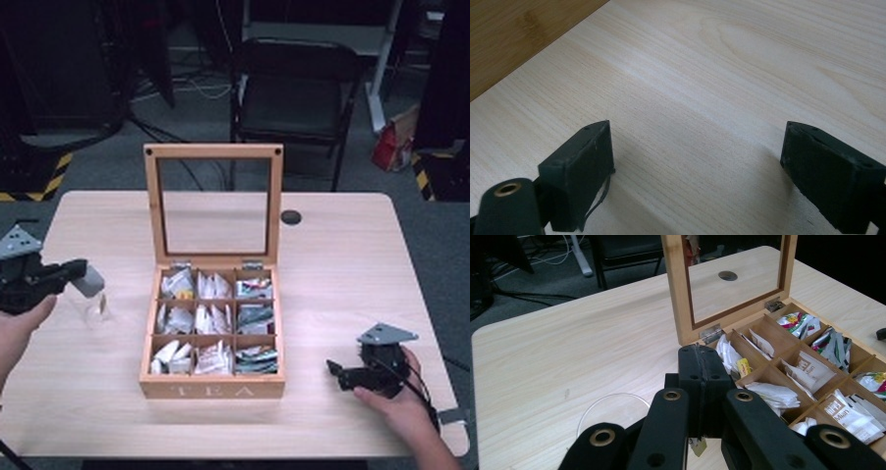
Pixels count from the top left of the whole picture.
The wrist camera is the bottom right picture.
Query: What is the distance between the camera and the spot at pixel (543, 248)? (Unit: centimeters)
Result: 197.4 cm.
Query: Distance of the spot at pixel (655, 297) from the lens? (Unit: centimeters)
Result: 48.0 cm.
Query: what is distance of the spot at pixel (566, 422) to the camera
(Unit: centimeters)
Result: 28.9 cm.
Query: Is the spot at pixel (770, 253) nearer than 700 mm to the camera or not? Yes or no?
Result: Yes.
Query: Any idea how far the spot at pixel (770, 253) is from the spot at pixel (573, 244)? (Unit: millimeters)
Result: 1991 mm.
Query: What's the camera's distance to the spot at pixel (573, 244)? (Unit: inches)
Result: 71.9 in.
